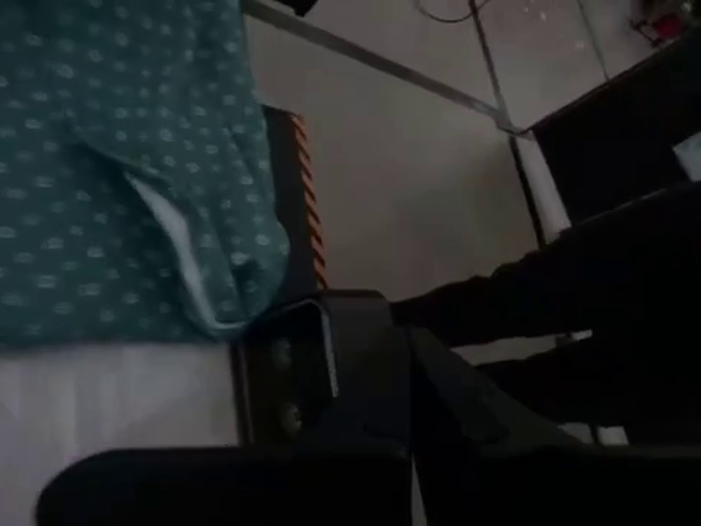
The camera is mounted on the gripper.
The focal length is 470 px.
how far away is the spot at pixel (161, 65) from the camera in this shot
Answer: Roughly 0.18 m from the viewpoint.
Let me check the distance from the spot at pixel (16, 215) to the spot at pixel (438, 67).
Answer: They're about 2.13 m apart.
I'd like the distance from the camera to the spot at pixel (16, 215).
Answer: 0.14 m, roughly.
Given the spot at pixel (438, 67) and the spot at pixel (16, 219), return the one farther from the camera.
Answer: My answer is the spot at pixel (438, 67).
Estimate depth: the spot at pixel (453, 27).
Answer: Maybe 2.23 m.
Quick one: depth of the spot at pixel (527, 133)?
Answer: Depth: 2.34 m.
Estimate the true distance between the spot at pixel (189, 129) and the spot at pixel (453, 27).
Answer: Around 2.38 m, point to point.
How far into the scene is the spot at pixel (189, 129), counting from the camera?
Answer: It's roughly 0.18 m from the lens.
